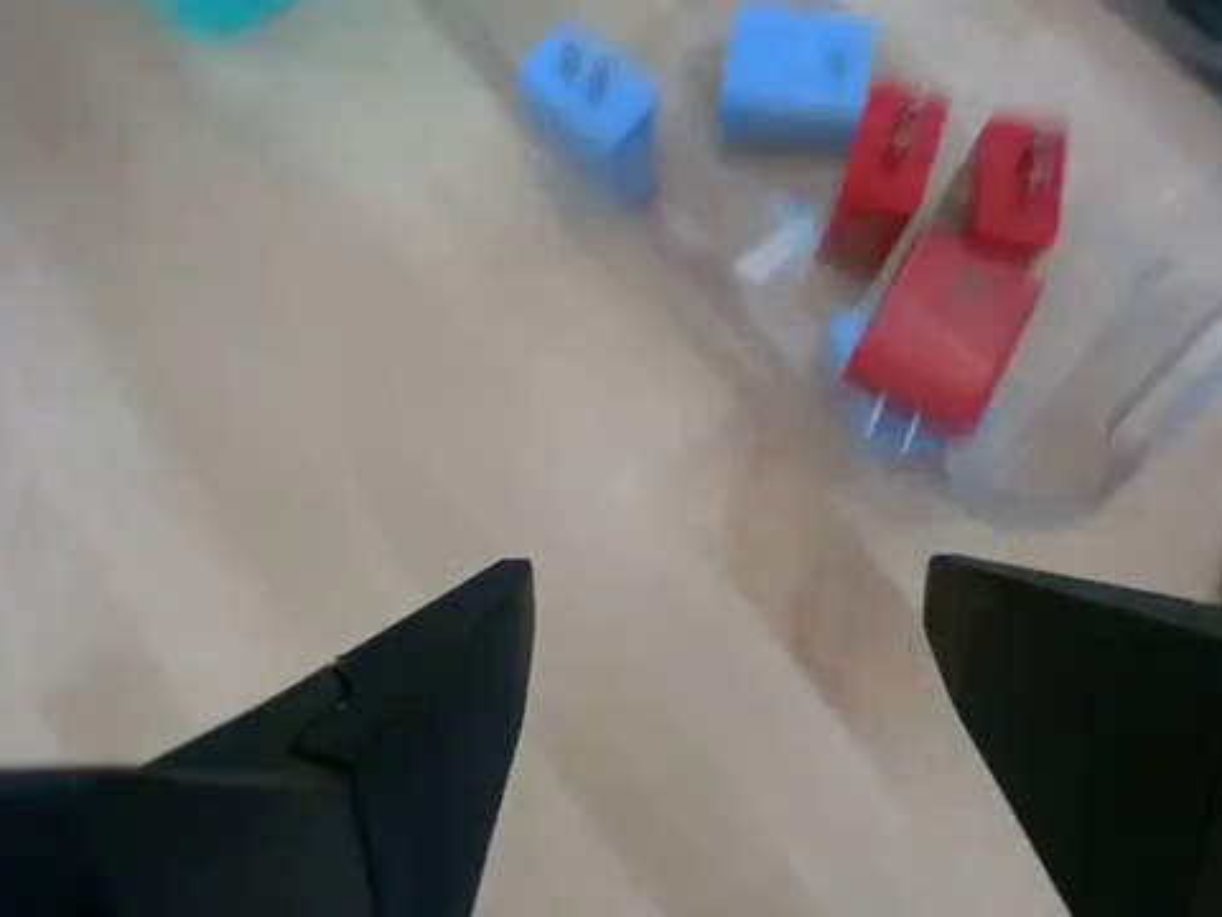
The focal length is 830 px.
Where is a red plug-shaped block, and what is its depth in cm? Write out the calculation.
Position in the image: (930, 357)
Opposite edges: (905, 408), (984, 254)
Size in pixels = √((984 - 905)² + (408 - 254)²) = 173 px
True size ≈ 5.6 cm
Depth = focal length × true size / size in pixels = 830 × 5.6 / 173 = 26.9 cm
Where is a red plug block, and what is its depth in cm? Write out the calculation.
Position in the image: (1019, 154)
Opposite edges: (973, 184), (1061, 193)
Size in pixels = √((1061 - 973)² + (193 - 184)²) = 88 px
True size ≈ 3.0 cm
Depth = focal length × true size / size in pixels = 830 × 3.0 / 88 = 28.3 cm
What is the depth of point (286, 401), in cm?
32.7
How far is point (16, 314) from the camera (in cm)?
33.6
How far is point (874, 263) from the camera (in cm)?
32.1
